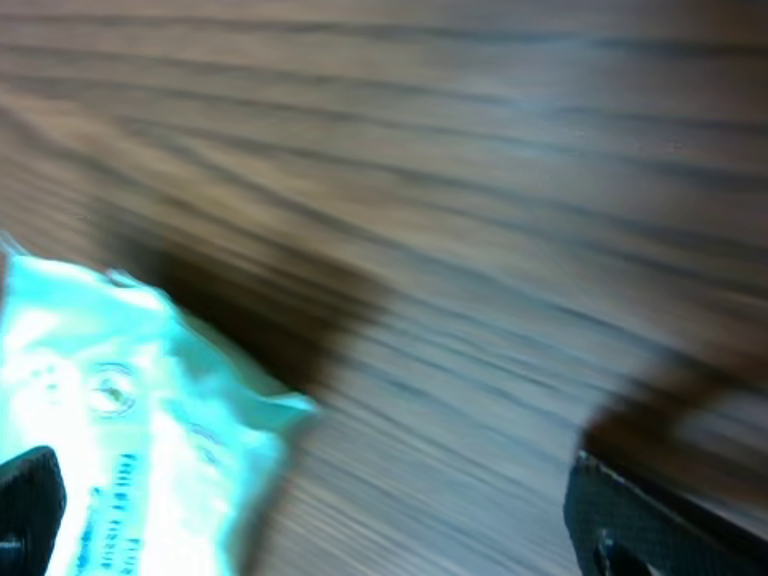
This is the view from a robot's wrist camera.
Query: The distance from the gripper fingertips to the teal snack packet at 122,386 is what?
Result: about 0.050 m
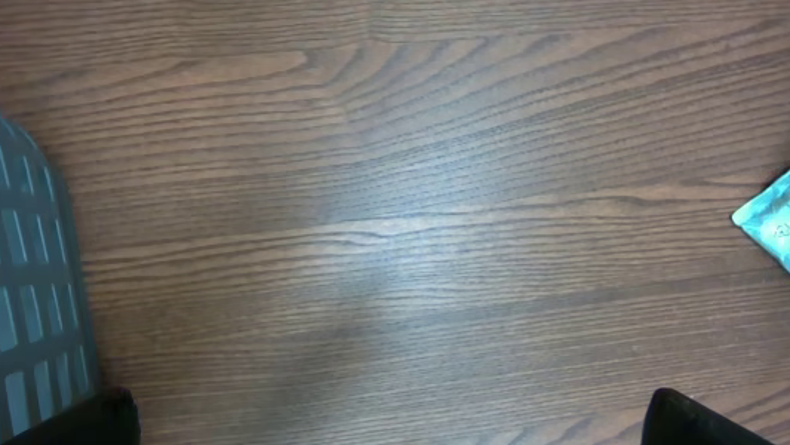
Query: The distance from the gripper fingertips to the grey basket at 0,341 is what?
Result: about 0.188 m
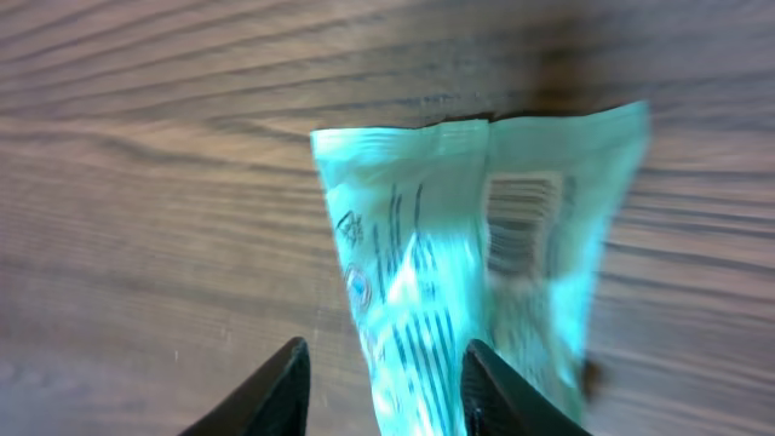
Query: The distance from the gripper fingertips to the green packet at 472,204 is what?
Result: about 0.050 m
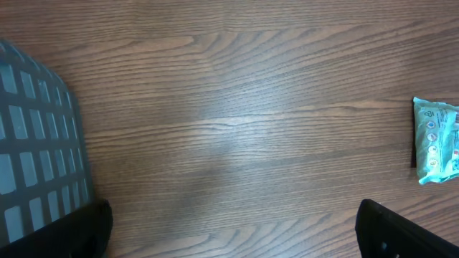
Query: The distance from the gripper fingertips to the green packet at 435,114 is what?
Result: about 0.416 m
